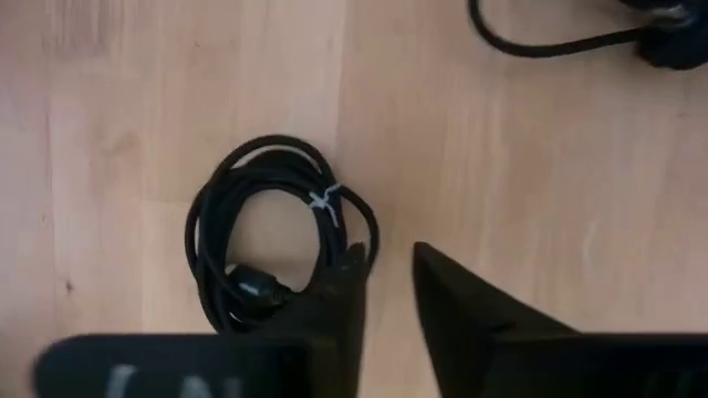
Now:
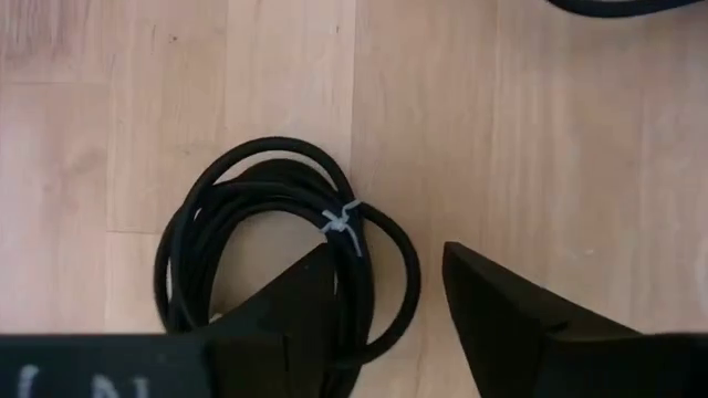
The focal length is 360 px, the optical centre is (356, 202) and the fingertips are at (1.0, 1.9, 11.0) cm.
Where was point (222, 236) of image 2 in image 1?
[235, 208]
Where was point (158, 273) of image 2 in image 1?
[189, 235]
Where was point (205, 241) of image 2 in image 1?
[223, 211]
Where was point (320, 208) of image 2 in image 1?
[307, 189]
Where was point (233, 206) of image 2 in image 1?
[243, 186]
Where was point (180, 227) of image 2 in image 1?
[206, 202]
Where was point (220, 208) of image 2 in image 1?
[234, 187]
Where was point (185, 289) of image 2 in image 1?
[209, 249]
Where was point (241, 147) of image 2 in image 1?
[251, 142]
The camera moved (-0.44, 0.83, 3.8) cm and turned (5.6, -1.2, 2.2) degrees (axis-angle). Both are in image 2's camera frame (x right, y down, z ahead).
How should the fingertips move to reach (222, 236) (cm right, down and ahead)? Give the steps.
Same point in image 1: (235, 208)
Lens distortion: small
Without the rotation = (235, 208) rotated by (-5.6, 1.2, -2.2) degrees = (244, 248)
Shift in x = 244 - 222 = 22 px
Pixels from centre = 244 - 356 = -112 px
Depth = (focal length * move right - pixels from centre * move ahead) / shift = (360 * (-0.44) - (-112) * 3.8) / 22 = (-158.4 - (-425.6)) / 22 = 267.2 / 22 = 12.1 cm
Right of the camera = (x - centre x) * depth / focal length = (222 - 356) * 12.1 / 360 = -4.5 cm
Down from the camera = (y - centre y) * depth / focal length = (236 - 202) * 12.1 / 360 = 1.1 cm
From the fingertips = (right, down, depth) - fingertips = (-4.5, 1.1, 12.1) - (1.0, 1.9, 11.0) = (-5.5, -0.8, 1.1) cm
Between the fingers? no
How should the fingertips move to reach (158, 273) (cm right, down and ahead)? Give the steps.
Same point in image 1: (189, 235)
Lens distortion: small
Without the rotation = (189, 235) rotated by (-5.6, 1.2, -2.2) degrees = (198, 277)
Shift in x = 198 - 158 = 40 px
Pixels from centre = 198 - 356 = -158 px
Depth = (focal length * move right - pixels from centre * move ahead) / shift = (360 * (-0.44) - (-158) * 3.8) / 40 = (-158.4 - (-600.4)) / 40 = 442 / 40 = 11.1 cm
Right of the camera = (x - centre x) * depth / focal length = (158 - 356) * 11.1 / 360 = -6.1 cm
Down from the camera = (y - centre y) * depth / focal length = (273 - 202) * 11.1 / 360 = 2.2 cm
From the fingertips = (right, down, depth) - fingertips = (-6.1, 2.2, 11.1) - (1.0, 1.9, 11.0) = (-7.1, 0.3, 0.1) cm
Between the fingers? no
